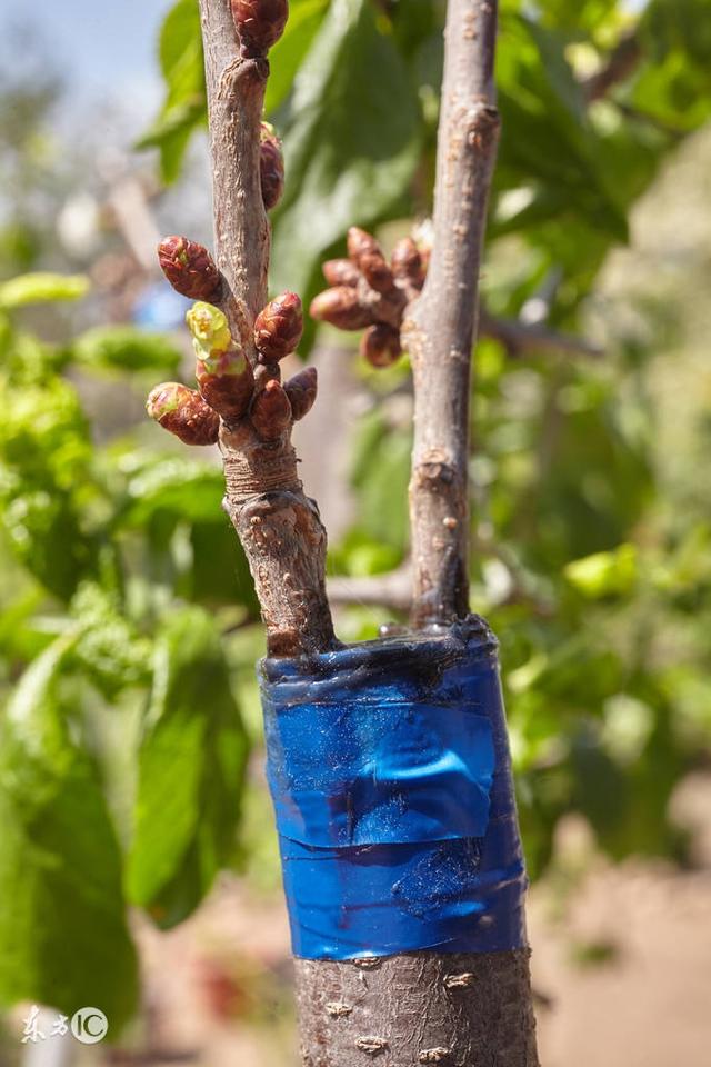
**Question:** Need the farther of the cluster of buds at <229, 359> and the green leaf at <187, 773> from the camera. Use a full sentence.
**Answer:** Ranking the cluster of buds at <229, 359> and the green leaf at <187, 773> by depth, the farther comes out as the green leaf.

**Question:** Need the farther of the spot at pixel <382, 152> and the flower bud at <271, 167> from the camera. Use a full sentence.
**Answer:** Ranking the spot at pixel <382, 152> and the flower bud at <271, 167> by depth, the farther comes out as the spot at pixel <382, 152>.

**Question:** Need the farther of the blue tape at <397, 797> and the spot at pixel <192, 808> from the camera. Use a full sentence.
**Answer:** Ranking the blue tape at <397, 797> and the spot at pixel <192, 808> by depth, the farther comes out as the spot at pixel <192, 808>.

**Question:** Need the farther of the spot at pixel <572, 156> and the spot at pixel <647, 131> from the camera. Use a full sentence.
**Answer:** Ranking the spot at pixel <572, 156> and the spot at pixel <647, 131> by depth, the farther comes out as the spot at pixel <647, 131>.

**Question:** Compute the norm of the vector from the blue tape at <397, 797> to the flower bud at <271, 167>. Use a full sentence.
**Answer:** The direct distance between the blue tape at <397, 797> and the flower bud at <271, 167> works out to 9.2cm.

